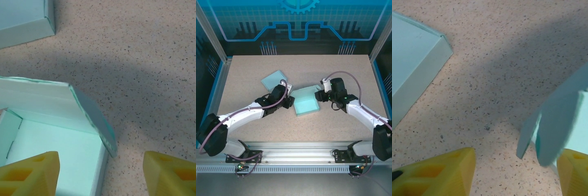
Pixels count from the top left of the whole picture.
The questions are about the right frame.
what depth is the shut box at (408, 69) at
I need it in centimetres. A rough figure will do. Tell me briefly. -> About 21 cm from the camera.
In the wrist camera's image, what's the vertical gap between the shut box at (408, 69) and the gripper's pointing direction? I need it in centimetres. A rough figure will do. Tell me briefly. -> You need 1 cm up.
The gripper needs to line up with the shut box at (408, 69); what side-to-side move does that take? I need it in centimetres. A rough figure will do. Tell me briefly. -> Estimate: 15 cm to the left.
